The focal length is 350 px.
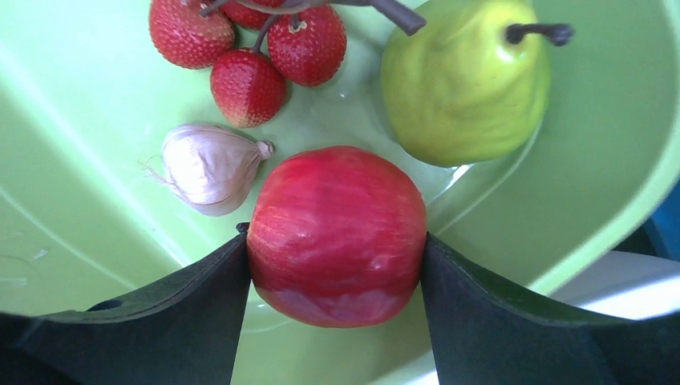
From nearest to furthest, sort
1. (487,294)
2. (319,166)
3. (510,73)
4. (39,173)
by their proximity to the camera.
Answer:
(487,294), (510,73), (319,166), (39,173)

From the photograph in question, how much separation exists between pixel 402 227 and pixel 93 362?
0.092m

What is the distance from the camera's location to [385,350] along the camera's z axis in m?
0.154

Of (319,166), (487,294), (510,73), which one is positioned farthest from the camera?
(319,166)

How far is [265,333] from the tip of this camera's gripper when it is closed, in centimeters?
9.4

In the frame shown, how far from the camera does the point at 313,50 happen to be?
147 mm

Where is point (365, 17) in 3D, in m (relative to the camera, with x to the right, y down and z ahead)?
(0.013, -0.092, 0.179)

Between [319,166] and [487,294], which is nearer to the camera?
[487,294]

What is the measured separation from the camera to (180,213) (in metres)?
0.211

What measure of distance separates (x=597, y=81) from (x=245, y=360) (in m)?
0.215

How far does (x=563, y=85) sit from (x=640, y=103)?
39 millimetres

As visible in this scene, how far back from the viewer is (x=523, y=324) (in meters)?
0.064

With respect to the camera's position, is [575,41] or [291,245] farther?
[575,41]

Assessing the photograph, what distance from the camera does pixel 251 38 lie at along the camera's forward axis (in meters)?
0.181

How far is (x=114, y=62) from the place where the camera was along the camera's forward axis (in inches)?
7.50

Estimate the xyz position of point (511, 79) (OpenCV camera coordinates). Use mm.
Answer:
(52, -35, 105)

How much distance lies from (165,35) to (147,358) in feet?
0.465

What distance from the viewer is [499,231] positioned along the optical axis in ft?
0.532

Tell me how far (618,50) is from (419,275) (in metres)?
0.112

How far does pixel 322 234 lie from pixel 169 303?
0.167ft

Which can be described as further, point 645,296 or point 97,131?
point 97,131

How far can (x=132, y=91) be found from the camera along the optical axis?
19.4 centimetres

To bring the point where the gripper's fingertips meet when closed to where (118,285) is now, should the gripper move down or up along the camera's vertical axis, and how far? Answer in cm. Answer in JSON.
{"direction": "down", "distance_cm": 3.2}

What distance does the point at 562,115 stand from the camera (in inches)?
6.31

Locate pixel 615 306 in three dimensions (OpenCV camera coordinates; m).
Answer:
(0.105, 0.042, 0.132)

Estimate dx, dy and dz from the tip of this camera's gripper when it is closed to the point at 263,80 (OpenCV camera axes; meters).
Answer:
(-0.027, -0.070, 0.009)

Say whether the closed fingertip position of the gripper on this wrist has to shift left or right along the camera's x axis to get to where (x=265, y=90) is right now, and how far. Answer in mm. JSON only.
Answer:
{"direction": "left", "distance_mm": 27}
